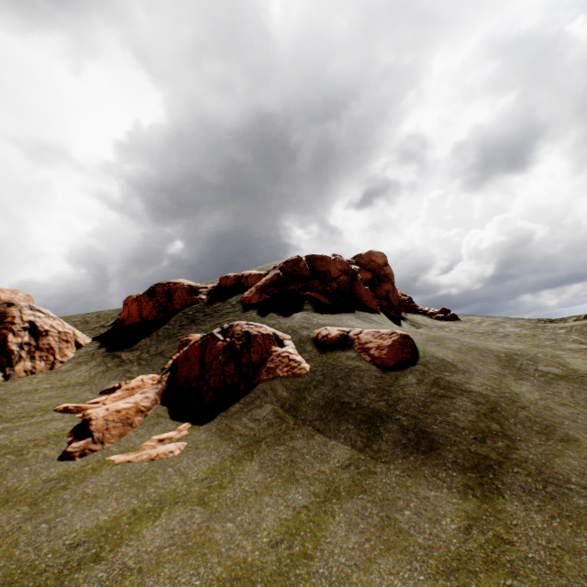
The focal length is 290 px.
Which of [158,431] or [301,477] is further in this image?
[158,431]

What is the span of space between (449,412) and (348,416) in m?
3.44

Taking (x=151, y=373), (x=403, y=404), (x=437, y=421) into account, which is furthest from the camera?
(x=151, y=373)

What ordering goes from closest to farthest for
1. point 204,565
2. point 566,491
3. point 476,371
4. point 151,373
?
point 204,565 → point 566,491 → point 476,371 → point 151,373

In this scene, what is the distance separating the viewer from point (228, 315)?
21125mm

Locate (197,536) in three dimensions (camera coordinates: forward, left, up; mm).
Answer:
(6688, 2184, -5528)

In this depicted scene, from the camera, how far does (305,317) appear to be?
1850 centimetres

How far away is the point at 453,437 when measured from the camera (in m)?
9.08

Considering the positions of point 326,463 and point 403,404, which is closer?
point 326,463

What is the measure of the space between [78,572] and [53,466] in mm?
4647

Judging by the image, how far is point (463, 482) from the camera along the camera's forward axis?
25.5 feet

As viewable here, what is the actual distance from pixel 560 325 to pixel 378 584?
56.5 meters

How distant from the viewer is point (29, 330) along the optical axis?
61.6 feet

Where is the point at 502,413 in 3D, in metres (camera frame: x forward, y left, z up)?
(10.02, -7.13, -4.09)

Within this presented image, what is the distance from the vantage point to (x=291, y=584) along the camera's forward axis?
221 inches

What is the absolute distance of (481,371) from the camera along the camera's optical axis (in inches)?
504

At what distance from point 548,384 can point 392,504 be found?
398 inches

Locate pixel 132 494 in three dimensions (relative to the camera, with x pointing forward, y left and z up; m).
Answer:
(7.98, 4.38, -5.48)

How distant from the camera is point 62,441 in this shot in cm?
1062

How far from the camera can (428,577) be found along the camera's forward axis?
574 centimetres

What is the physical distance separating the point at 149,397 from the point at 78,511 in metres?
5.89

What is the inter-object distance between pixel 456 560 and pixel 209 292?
78.2 feet

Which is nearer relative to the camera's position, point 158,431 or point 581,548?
point 581,548
